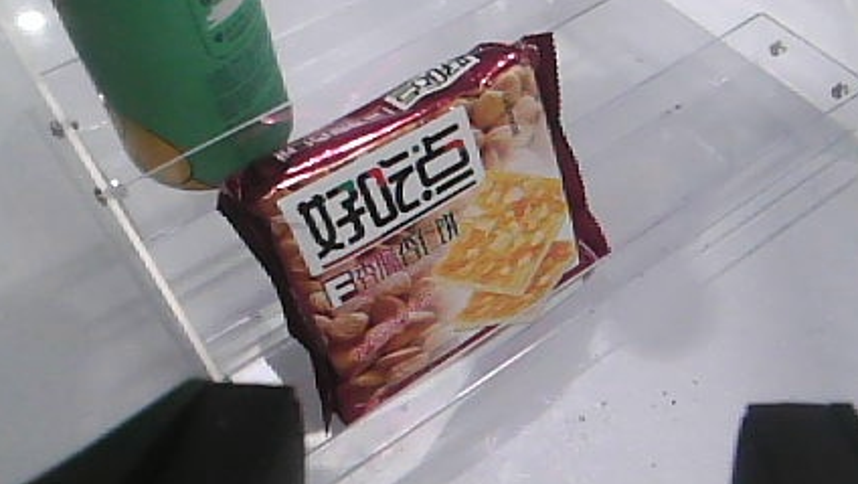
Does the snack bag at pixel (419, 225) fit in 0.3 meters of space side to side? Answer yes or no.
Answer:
Yes.
